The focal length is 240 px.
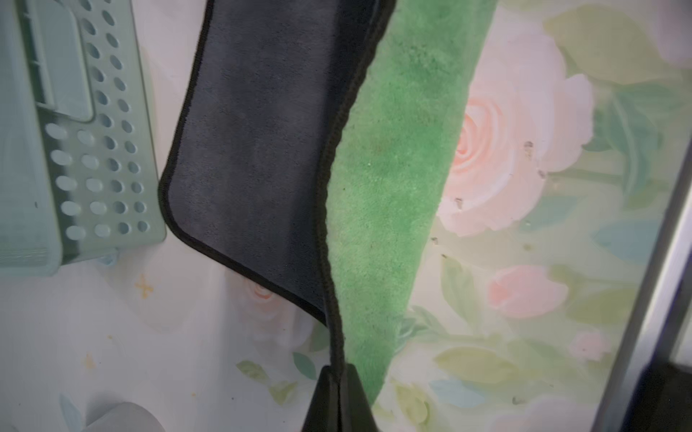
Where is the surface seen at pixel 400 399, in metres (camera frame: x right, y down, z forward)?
(0.046, 0.125, 0.185)

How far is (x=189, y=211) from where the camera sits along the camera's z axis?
211 millimetres

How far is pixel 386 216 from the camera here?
0.160 metres

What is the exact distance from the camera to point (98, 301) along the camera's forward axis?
0.849ft

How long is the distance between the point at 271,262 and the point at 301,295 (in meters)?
0.035

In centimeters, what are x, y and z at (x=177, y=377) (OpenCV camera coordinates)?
(-16.5, 14.3, 24.3)

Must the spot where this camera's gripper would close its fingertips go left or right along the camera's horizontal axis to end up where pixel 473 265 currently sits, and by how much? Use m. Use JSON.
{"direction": "right", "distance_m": 0.088}

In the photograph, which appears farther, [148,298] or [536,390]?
[148,298]

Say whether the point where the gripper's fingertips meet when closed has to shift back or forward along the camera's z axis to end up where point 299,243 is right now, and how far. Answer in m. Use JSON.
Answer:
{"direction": "forward", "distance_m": 0.094}

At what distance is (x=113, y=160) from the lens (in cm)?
18.2

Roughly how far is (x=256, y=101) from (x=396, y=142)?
0.111 meters

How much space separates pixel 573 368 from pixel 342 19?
0.259 metres

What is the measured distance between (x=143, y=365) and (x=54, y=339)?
139 millimetres

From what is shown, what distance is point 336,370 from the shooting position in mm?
87

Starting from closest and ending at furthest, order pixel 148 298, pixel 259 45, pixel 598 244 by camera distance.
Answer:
pixel 598 244 < pixel 259 45 < pixel 148 298

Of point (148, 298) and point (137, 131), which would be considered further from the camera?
point (148, 298)

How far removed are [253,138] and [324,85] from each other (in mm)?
66

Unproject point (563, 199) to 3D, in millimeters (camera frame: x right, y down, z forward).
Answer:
(133, -14, 144)

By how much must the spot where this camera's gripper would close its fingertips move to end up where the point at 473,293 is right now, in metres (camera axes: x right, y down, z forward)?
(0.089, -0.007, 0.067)

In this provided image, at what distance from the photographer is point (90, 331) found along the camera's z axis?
0.268 metres

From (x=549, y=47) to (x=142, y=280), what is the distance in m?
0.360

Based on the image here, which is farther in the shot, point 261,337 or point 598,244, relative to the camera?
point 261,337

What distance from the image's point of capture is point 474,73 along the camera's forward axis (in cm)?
14.7

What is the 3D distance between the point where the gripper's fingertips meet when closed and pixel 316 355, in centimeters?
11.6

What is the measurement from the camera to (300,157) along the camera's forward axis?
0.181m

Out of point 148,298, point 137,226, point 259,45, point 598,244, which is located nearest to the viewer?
point 598,244

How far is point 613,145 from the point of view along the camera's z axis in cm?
13.5
